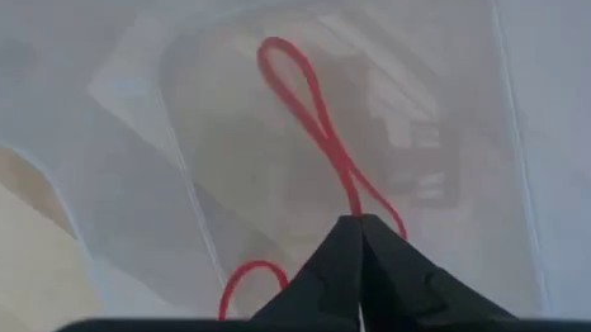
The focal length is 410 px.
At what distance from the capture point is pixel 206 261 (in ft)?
0.52

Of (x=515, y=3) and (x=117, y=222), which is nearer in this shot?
(x=515, y=3)

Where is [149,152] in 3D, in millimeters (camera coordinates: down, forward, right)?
(-5, 151, -52)

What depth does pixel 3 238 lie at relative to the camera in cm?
16.2

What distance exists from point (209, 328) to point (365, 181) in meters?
0.12

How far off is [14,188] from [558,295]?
208mm

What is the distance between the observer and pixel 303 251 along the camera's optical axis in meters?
0.15

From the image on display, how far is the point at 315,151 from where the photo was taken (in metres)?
0.14

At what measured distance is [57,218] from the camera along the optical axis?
0.16 meters

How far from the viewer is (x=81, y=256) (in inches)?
6.36

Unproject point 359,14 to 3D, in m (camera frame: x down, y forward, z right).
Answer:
(-0.050, 0.136, 0.021)

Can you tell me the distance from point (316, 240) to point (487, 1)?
100mm

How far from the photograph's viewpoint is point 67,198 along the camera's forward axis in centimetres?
15.7

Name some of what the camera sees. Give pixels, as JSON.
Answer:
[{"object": "red rubber band", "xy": [306, 96]}]

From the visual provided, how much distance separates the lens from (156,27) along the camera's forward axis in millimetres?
142

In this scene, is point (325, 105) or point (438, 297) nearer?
point (438, 297)

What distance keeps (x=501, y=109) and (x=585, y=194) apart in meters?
0.04

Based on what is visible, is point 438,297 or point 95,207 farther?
point 95,207
